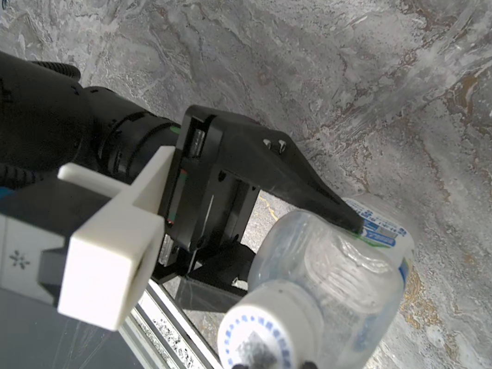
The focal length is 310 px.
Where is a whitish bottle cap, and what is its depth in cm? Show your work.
Pixel: (268, 337)
Edges: (236, 305), (303, 362)
Span in the image = sqrt((303 - 236)**2 + (362 - 305)**2) = 88 px
Physical span ~ 2.5 cm
Depth = focal length * physical span / span in the image = 310 * 2.5 / 88 = 8.8 cm
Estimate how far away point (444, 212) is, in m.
0.250
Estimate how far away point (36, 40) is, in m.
0.457
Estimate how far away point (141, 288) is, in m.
0.111
